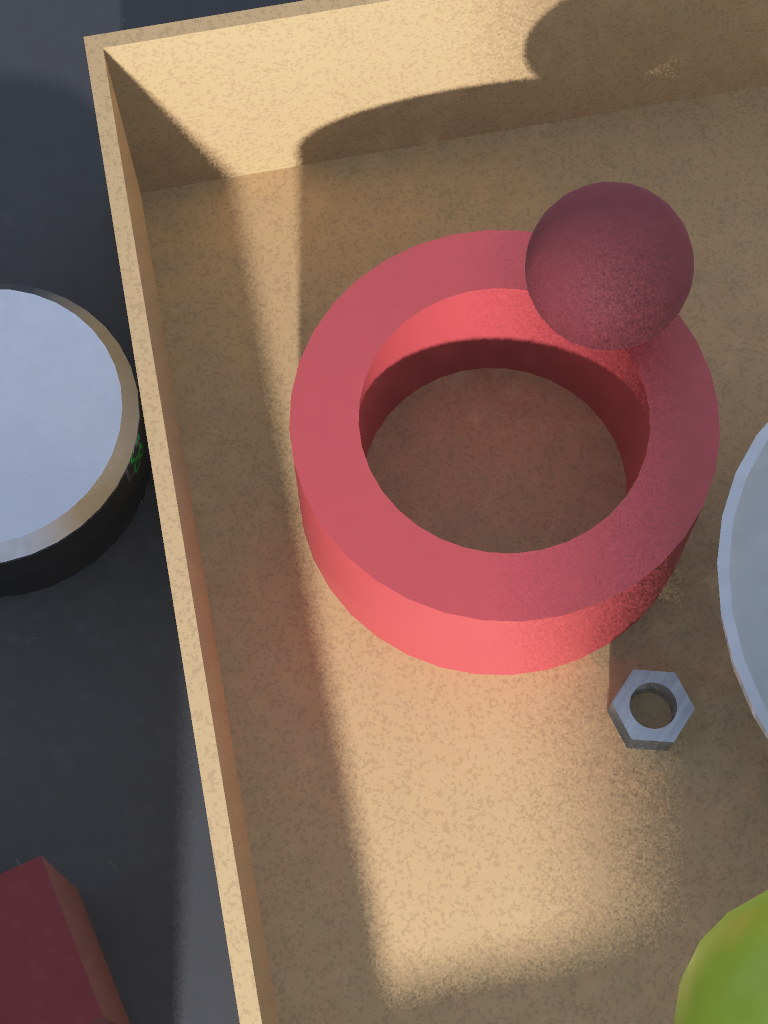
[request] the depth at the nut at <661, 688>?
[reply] Depth: 18.1 inches.
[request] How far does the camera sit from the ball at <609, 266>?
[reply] It's 16.3 inches away.
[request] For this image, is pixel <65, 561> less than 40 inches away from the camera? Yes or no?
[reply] Yes.
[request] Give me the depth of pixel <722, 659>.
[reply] It's about 18.5 inches away.
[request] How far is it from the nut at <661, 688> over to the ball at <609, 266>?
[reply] Roughly 4.6 inches.
